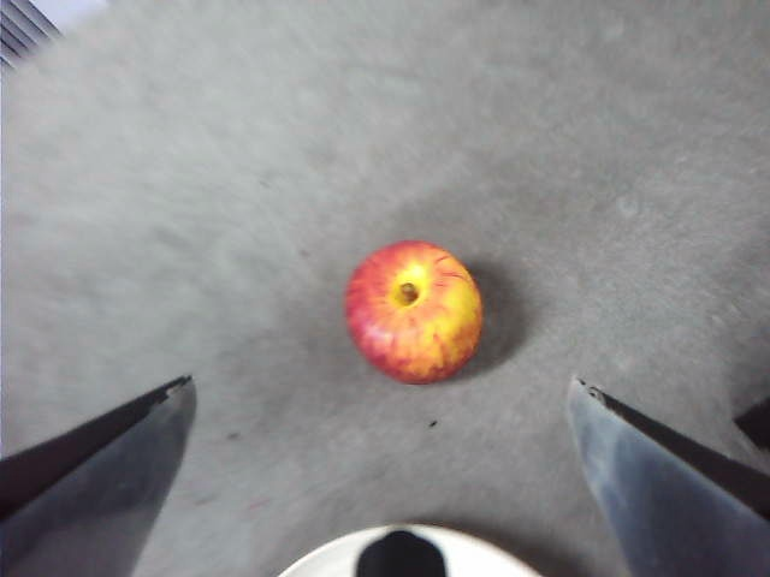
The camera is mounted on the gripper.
Input: fingertips to the apple under 51 millimeters? Answer yes or no.
Output: No.
